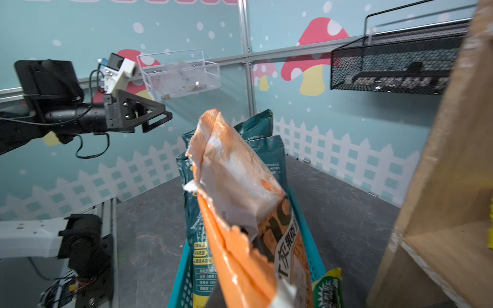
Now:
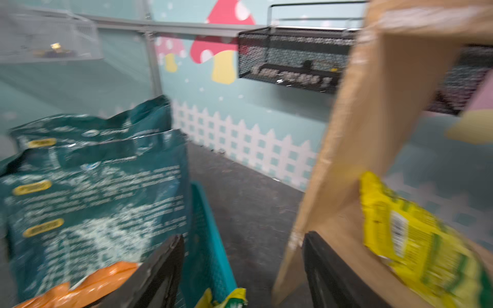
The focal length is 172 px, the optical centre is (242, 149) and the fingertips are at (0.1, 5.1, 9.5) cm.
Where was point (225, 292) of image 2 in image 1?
[315, 277]
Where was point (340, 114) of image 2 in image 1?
[447, 113]
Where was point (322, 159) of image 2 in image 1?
[427, 156]
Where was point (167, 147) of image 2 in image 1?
[270, 148]
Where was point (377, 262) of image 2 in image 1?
out of view
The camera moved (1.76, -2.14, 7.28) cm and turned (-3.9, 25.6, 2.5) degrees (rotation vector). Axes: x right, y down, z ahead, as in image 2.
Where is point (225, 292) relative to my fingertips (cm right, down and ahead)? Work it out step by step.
Match in image 1: (315, 277)
Lens distortion: small
Without the rotation = (315, 277) rotated by (3.9, -25.6, -2.5) degrees = (237, 249)
Disparity in y = 249 − 292 = -43 px
Pixels from centre = 249 − 149 = 100 px
Depth = (focal length × move down − pixels from centre × move ahead) ÷ disparity = (172 × (-2.14) − 100 × 7.28) ÷ (-43) = (-368.08 − 728) ÷ (-43) = -1096.08 ÷ (-43) = 25.5 cm
Right of the camera ≈ -2.6 cm
Down from the camera ≈ 19.7 cm
From the fingertips = (right, down, depth) − fingertips = (-2.6, 19.7, 25.5) − (0.1, 5.1, 9.5) = (-2.7, 14.6, 16.0) cm
Would the fingertips close on that exact spot? no
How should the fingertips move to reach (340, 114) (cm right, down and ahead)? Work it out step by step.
Match in image 1: (447, 113)
Lens distortion: small
Without the rotation = (447, 113) rotated by (3.9, -25.6, -2.5) degrees = (320, 108)
Disparity in x = 320 − 340 = -20 px
Pixels from centre = 320 − 242 = 78 px
Depth = (focal length × move right − pixels from centre × move ahead) ÷ disparity = (172 × 1.76 − 78 × 7.28) ÷ (-20) = (302.72 − 567.84) ÷ (-20) = -265.12 ÷ (-20) = 13.3 cm
Right of the camera ≈ 7.6 cm
Down from the camera ≈ -2.5 cm
From the fingertips = (right, down, depth) − fingertips = (7.6, -2.5, 13.3) − (0.1, 5.1, 9.5) = (7.5, -7.6, 3.8) cm
Would the fingertips close on that exact spot? no
